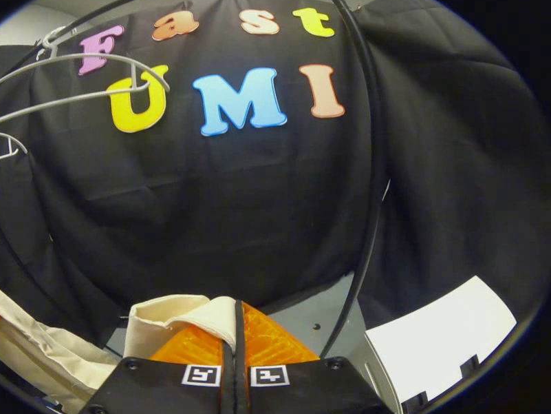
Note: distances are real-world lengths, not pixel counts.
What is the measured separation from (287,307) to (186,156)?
117.3 centimetres

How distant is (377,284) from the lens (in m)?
1.209

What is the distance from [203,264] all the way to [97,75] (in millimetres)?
1175

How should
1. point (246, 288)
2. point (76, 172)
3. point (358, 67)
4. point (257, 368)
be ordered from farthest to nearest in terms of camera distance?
1. point (246, 288)
2. point (358, 67)
3. point (76, 172)
4. point (257, 368)

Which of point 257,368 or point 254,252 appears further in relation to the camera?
point 254,252

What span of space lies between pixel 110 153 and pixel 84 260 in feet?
1.989

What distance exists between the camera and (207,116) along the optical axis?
77.0 cm

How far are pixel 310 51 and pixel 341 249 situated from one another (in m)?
1.163

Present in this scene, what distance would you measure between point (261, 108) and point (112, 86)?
66.9 cm

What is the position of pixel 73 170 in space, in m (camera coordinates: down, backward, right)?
(-0.195, -0.653, -0.874)

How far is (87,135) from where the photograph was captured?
640mm

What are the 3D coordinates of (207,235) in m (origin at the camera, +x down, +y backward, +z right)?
(0.147, -0.938, -0.300)

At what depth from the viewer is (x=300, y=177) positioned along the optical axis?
0.949 m

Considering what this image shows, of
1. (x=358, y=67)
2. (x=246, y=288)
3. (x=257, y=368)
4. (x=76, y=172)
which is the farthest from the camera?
(x=246, y=288)

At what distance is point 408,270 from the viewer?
97.4 cm

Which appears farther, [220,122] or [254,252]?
[254,252]

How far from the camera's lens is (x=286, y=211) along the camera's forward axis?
997 millimetres

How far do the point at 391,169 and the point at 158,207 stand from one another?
111.0 centimetres

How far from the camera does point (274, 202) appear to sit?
3.154 feet

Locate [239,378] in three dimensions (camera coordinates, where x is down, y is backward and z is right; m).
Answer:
(0.072, -0.057, -0.009)

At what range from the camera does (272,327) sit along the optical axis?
0.100m

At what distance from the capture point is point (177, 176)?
820mm
